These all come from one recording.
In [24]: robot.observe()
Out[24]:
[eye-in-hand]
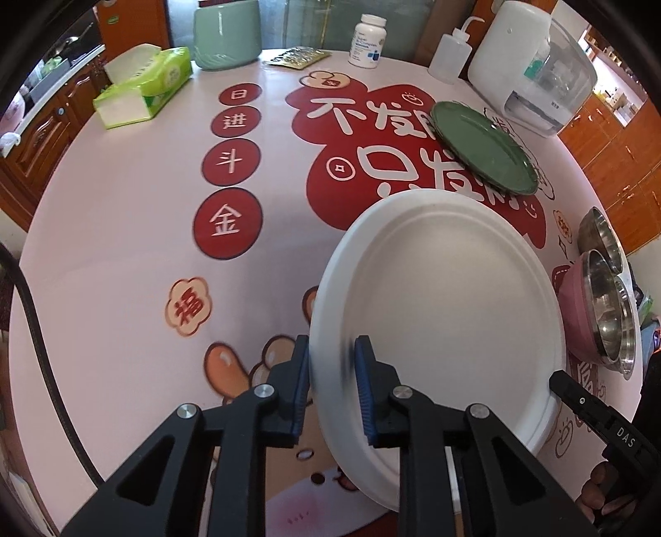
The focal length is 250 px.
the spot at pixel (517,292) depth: 16.7 cm.
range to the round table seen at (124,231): 16.1 cm.
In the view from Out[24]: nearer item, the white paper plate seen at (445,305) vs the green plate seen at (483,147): The white paper plate.
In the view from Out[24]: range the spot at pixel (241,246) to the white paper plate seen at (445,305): 14.6 cm.
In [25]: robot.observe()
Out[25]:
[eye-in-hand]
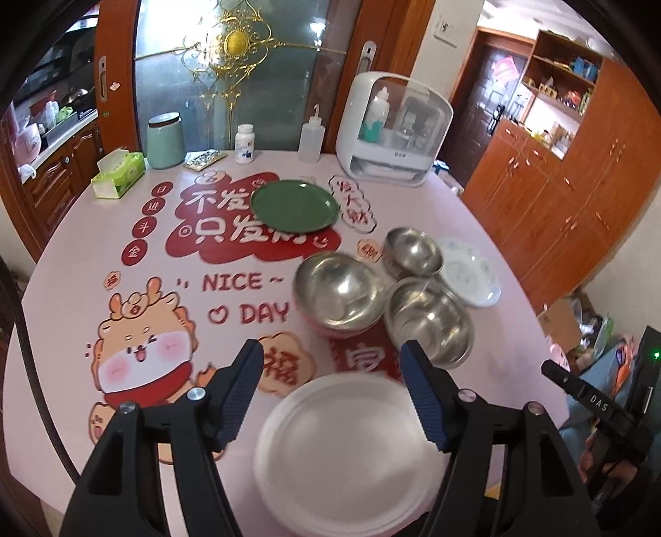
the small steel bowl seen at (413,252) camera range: 43.8 cm.
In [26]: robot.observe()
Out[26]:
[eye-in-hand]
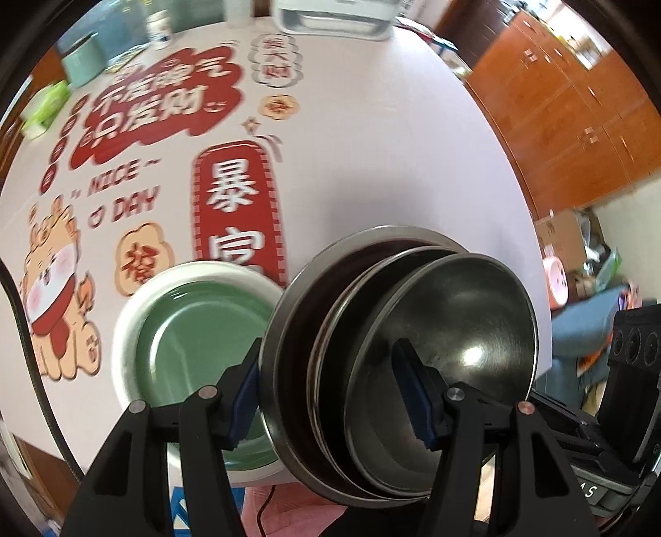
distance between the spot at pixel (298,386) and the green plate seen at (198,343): 14.0 cm.
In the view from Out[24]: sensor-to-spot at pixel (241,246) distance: 17.1 cm.
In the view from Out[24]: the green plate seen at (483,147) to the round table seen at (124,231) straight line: 42.0 cm.
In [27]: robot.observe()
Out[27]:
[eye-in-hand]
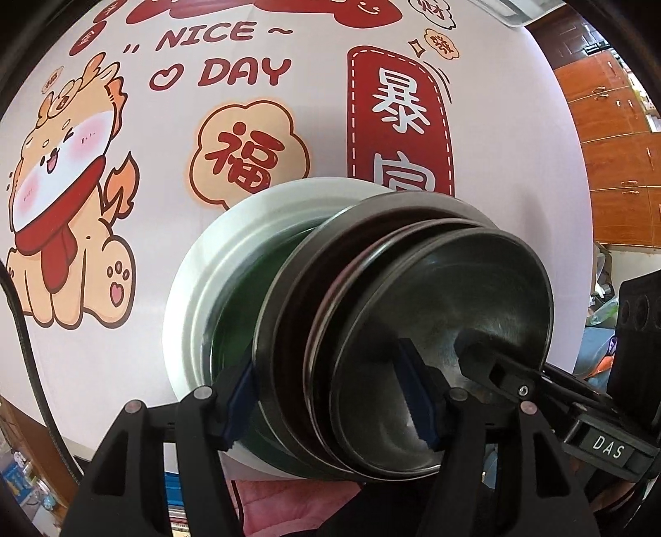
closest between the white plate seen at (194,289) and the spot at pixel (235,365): The spot at pixel (235,365).
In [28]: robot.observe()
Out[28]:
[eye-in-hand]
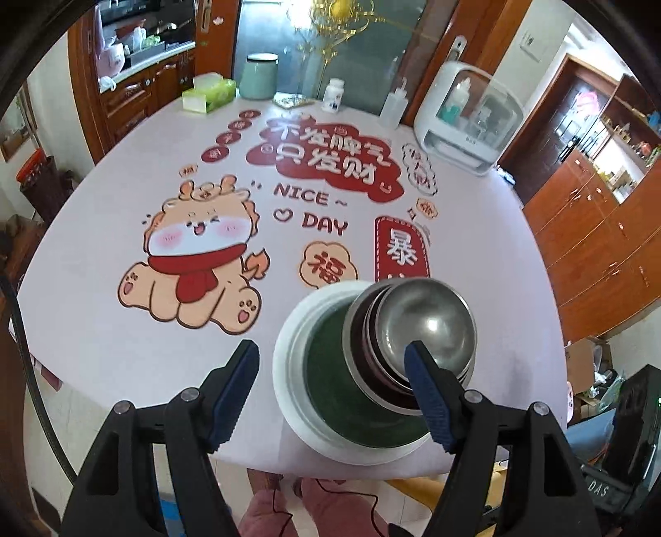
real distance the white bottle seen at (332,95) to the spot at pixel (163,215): 53.1 cm.
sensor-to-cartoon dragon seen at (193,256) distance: 31.1 cm.
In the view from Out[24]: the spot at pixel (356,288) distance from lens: 13.1 cm.
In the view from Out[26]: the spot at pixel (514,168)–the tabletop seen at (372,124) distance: 171.9 cm.
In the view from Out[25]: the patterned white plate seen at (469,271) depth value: 48.8 cm.
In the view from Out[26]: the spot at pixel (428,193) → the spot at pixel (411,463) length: 30.3 cm.
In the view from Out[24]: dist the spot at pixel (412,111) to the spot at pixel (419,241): 23.5 cm.
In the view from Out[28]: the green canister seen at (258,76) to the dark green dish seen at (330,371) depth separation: 26.6 cm.
